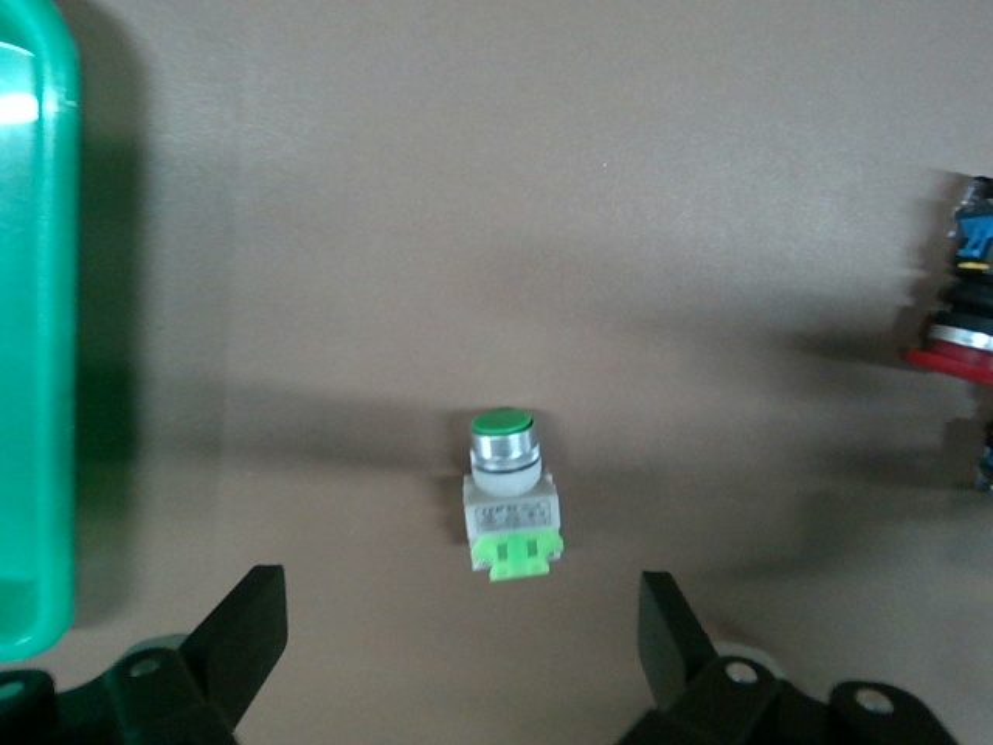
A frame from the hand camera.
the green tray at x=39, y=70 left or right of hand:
left
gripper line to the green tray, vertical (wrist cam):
up 15.3 cm
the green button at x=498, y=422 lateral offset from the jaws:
right 0.9 cm
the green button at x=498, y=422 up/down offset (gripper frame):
up 3.9 cm
